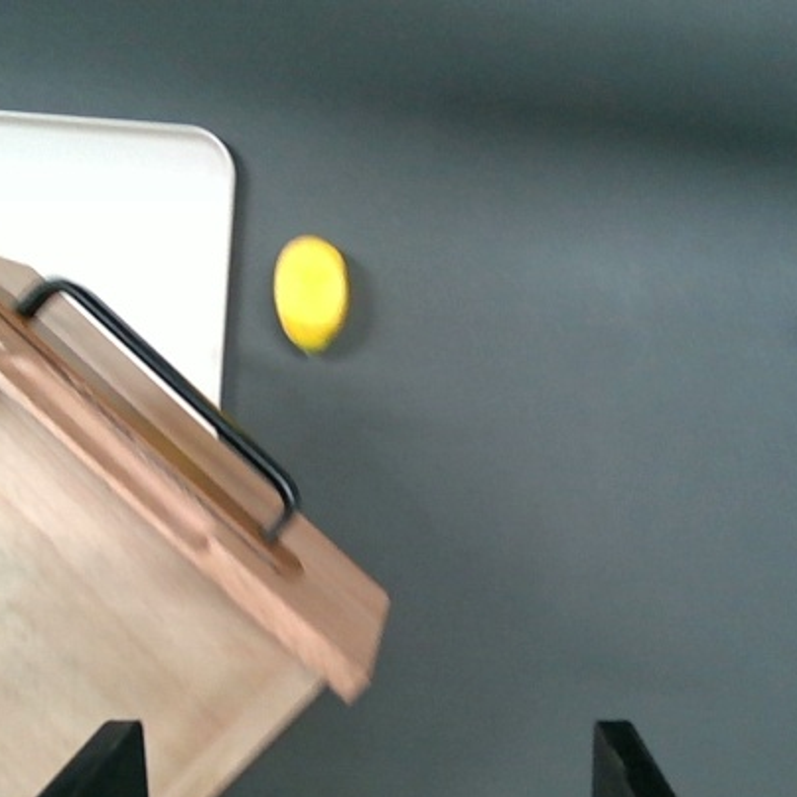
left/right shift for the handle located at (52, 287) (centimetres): left 15
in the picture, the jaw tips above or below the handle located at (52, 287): below
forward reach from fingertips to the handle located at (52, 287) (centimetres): 20
